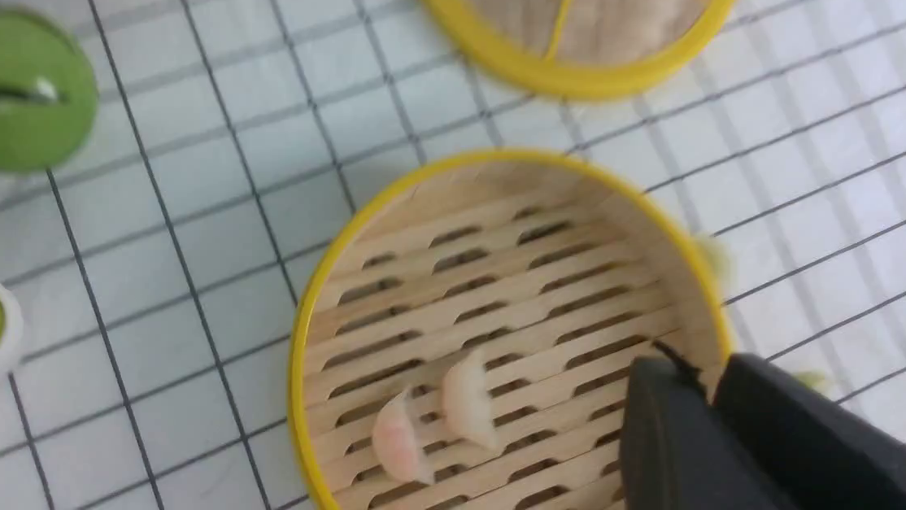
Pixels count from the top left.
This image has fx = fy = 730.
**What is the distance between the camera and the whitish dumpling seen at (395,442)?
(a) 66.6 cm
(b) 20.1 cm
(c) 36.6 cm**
(c)

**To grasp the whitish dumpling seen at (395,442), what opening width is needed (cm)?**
2.2 cm.

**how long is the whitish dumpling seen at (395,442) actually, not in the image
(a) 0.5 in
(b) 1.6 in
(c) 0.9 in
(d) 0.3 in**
(b)

